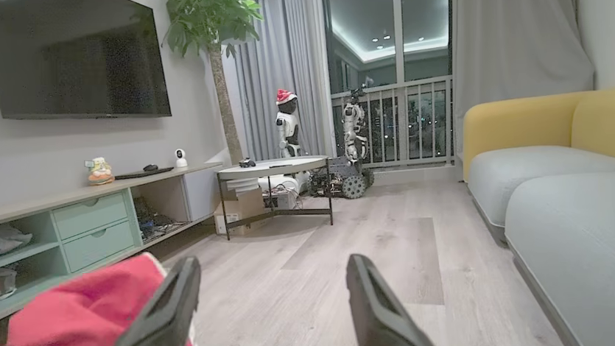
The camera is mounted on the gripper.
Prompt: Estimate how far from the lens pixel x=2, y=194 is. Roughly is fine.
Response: 1.5 meters

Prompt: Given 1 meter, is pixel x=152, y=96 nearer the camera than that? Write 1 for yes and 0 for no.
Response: 0

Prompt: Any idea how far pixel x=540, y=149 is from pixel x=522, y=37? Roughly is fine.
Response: 1.5 meters

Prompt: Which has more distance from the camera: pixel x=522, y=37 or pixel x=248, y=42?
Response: pixel x=248, y=42

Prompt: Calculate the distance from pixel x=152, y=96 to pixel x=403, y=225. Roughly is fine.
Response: 1.8 meters

